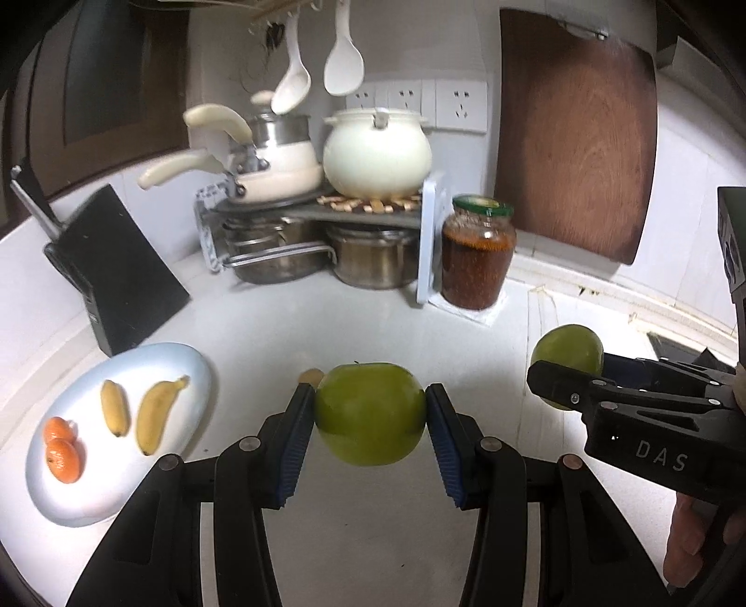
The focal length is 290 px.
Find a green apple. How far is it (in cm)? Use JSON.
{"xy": [369, 413], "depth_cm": 9.7}
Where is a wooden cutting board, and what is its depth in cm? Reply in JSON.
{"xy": [578, 136], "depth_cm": 27.0}
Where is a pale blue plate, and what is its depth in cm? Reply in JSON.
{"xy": [182, 364], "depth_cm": 27.5}
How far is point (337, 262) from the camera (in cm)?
43.2
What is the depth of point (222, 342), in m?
0.33
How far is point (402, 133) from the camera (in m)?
0.31
